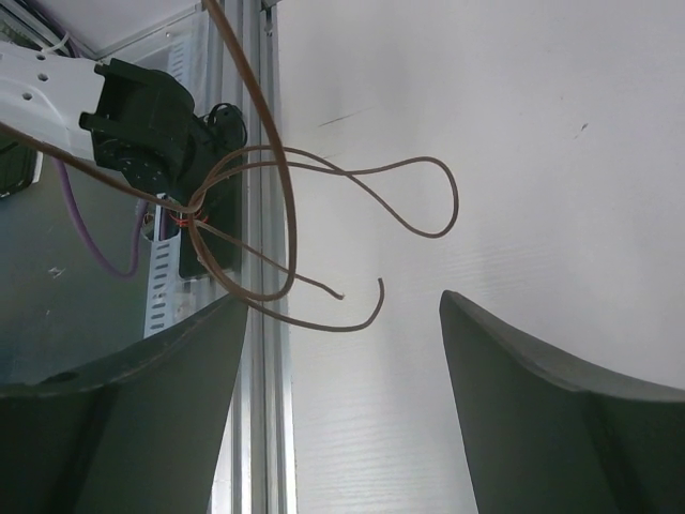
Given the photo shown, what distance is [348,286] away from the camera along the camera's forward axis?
36.3cm

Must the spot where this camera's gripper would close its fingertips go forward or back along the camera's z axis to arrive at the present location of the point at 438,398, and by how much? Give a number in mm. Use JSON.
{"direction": "forward", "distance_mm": 159}

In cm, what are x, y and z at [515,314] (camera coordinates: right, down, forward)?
(12.6, 3.8, 30.6)

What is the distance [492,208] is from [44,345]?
0.507 meters

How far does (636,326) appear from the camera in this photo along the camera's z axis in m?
0.277

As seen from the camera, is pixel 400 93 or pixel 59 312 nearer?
pixel 400 93

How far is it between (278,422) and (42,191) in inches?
19.37

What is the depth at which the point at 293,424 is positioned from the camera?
1.123ft

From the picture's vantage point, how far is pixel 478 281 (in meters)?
0.323

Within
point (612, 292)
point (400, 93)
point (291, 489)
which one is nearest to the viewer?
point (612, 292)

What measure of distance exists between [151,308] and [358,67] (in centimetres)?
33.3

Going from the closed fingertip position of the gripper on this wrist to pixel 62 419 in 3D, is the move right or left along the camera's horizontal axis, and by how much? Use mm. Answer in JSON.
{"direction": "left", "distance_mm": 36}

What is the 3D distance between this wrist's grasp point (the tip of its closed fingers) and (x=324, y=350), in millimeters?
211

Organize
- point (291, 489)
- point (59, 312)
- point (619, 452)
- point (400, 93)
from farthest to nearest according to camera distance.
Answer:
1. point (59, 312)
2. point (400, 93)
3. point (291, 489)
4. point (619, 452)

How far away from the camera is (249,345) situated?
0.378 meters

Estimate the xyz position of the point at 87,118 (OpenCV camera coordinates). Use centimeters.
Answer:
(-18.6, -10.4, 29.9)

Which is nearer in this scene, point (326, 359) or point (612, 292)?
point (612, 292)

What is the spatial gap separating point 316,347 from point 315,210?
13.0 cm

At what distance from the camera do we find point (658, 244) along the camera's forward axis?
0.939 feet

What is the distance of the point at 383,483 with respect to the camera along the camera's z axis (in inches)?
11.96

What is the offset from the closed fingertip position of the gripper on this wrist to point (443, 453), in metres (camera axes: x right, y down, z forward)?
(0.072, 0.118, 0.146)

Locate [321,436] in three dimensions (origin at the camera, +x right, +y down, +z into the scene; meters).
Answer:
(-0.018, 0.138, 0.331)

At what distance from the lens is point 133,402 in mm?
73

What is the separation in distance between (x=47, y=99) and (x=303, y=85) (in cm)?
24.8

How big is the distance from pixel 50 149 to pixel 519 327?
1.250 feet

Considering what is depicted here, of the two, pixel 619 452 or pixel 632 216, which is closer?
pixel 619 452

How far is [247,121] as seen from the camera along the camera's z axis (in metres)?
0.468
